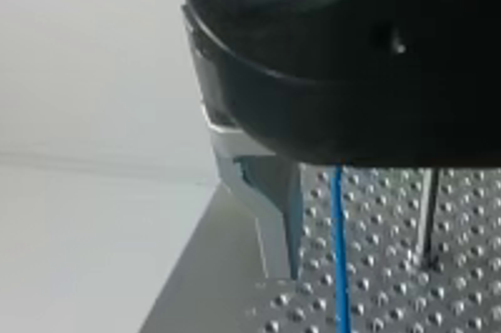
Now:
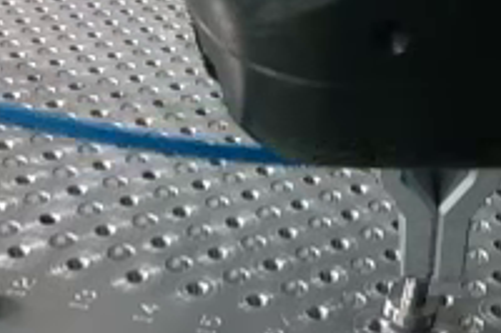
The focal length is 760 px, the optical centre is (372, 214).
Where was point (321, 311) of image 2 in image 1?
out of view
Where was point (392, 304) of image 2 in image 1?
out of view
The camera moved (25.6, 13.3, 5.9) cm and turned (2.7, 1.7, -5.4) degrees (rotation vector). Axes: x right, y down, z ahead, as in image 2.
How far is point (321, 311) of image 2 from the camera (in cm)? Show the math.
Match in image 1: out of view, so can't triangulate
Depth ≈ 24.8 cm
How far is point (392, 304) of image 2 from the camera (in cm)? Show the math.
Match in image 1: out of view, so can't triangulate
Depth ≈ 25.2 cm
